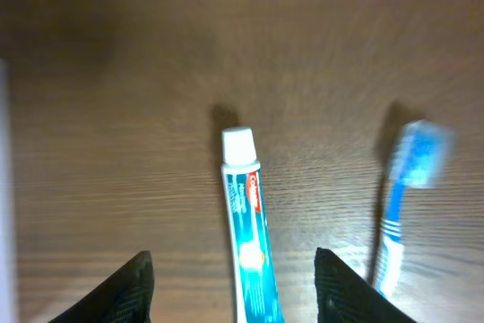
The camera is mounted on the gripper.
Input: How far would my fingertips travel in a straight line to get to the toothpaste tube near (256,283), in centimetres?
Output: Looks like 9.6 cm.
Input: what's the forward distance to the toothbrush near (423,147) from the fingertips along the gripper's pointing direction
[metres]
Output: 0.083 m forward.
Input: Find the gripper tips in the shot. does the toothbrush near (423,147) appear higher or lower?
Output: In the shot, the toothbrush near (423,147) appears higher than the gripper tips.
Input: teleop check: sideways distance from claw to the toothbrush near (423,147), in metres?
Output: Looks like 0.113 m right.
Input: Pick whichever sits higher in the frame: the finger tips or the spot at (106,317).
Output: The finger tips are higher in the frame.
